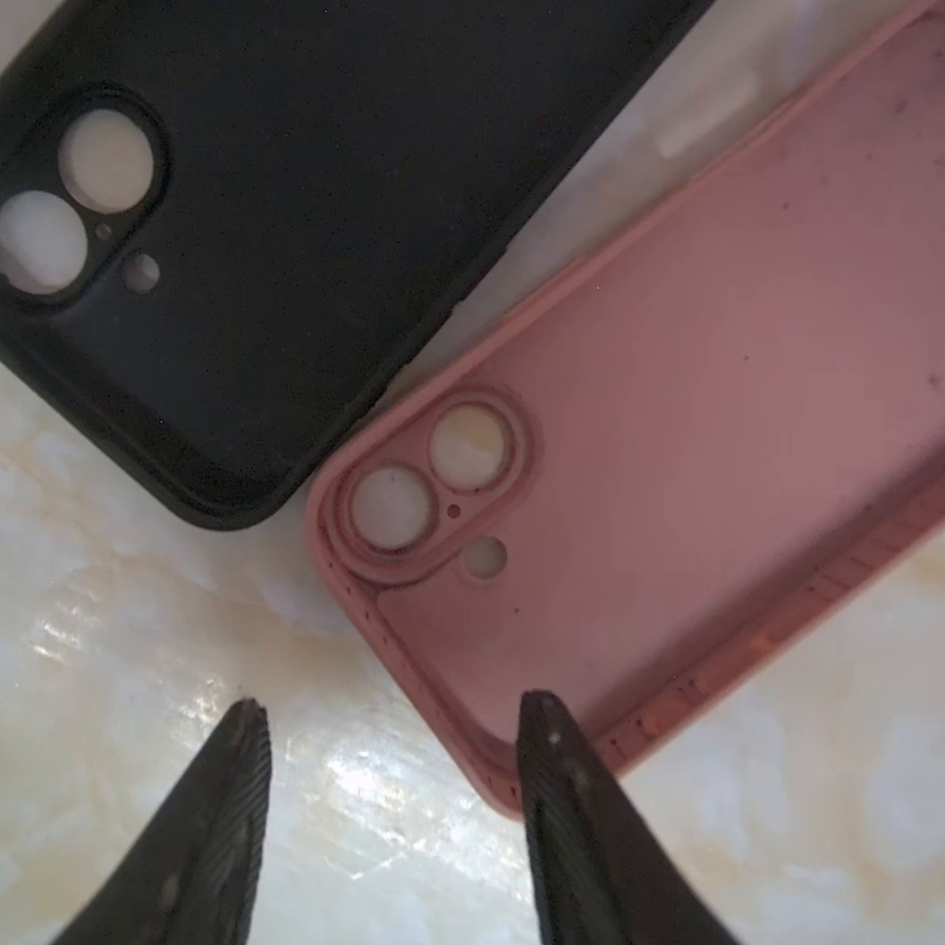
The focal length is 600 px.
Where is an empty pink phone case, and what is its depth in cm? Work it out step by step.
Position in the image: (773, 397)
Endpoints: (625, 226), (886, 569)
Size in the image = √((886 − 625)² + (569 − 226)²) = 431 px
True size ≈ 7.7 cm
Distance from the camera = focal length × true size ÷ size in the image = 600 × 7.7 ÷ 431 = 10.7 cm
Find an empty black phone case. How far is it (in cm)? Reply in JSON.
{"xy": [356, 164], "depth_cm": 10.3}
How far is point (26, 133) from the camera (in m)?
0.100
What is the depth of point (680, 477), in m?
0.113
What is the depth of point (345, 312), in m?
0.105
